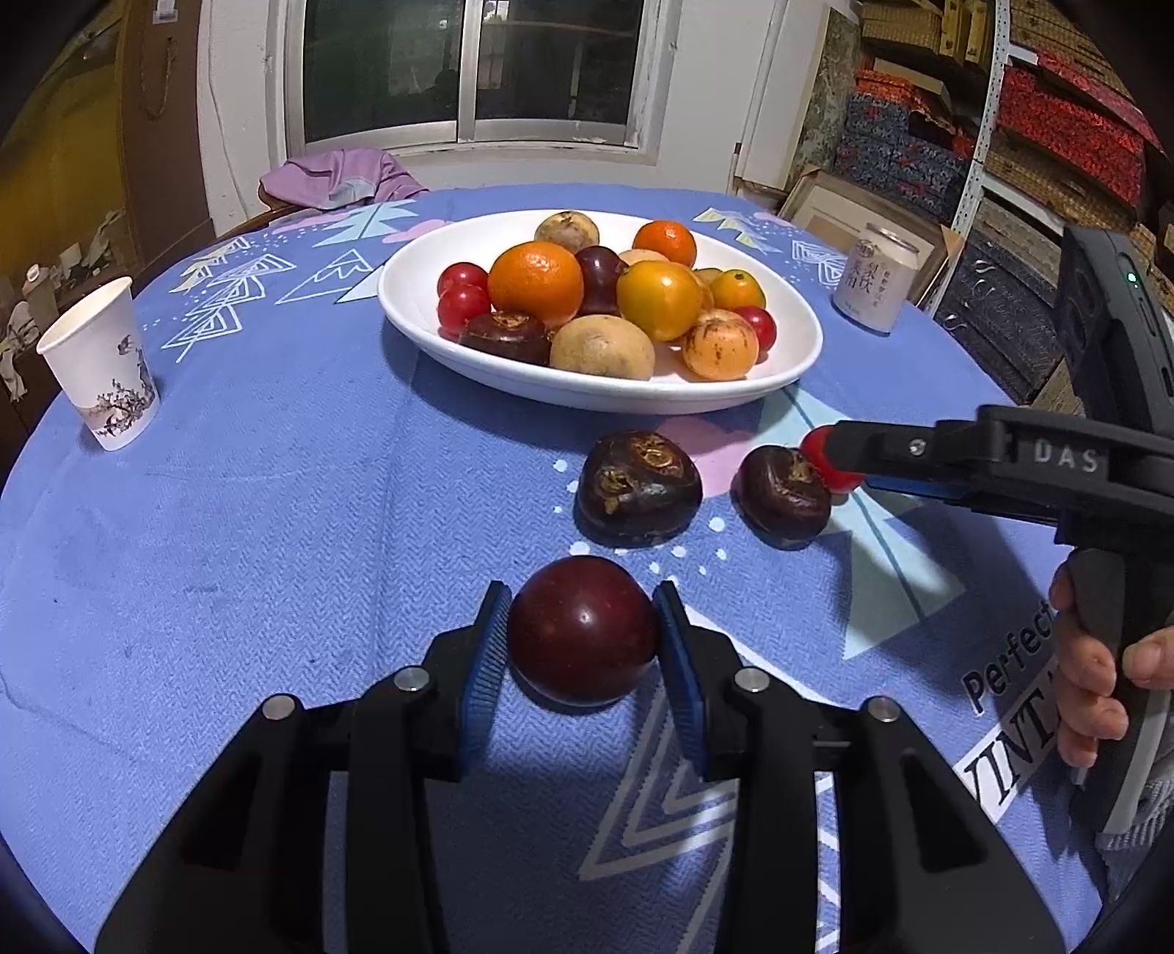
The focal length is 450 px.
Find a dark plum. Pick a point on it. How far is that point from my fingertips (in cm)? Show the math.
Where the fingertips would meet: at (579, 601), depth ≈ 13.1 cm
Dark plum: at (582, 630), depth ≈ 9.9 cm
Forward = object depth - fingertip depth = 9.9 - 13.1 = -3.2 cm
Right of the fingertips ≈ 0.1 cm
Down from the fingertips ≈ -0.1 cm
Straight-line distance = sqrt(forward^2 + right^2 + down^2) = sqrt((-3.2)^2 + 0.1^2 + (-0.1)^2) = 3.2 cm
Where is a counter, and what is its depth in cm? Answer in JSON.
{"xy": [220, 551], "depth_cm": 13.1}
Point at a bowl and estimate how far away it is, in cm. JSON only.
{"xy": [441, 341], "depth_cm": 16.2}
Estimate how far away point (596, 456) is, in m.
0.156
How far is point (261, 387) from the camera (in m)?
0.196
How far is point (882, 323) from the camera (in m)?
0.315
